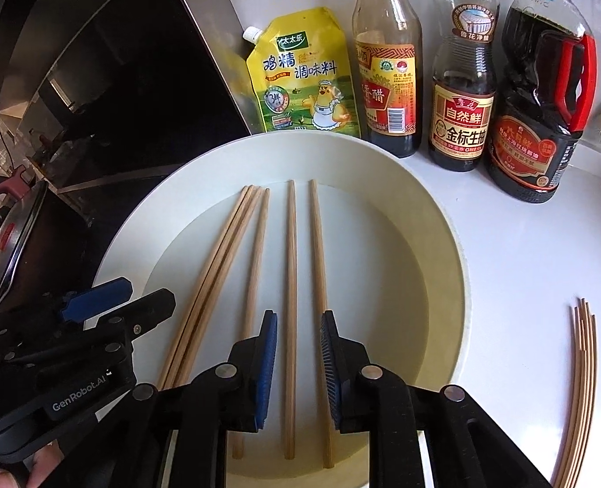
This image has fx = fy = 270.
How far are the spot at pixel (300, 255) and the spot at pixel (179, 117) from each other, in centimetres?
25 centimetres
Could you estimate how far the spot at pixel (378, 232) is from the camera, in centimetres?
21 centimetres
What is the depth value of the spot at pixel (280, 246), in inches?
9 inches
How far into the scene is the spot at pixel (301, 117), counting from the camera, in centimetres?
31 centimetres
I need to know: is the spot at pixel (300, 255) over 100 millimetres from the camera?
yes
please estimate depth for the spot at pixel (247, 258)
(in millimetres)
230 millimetres
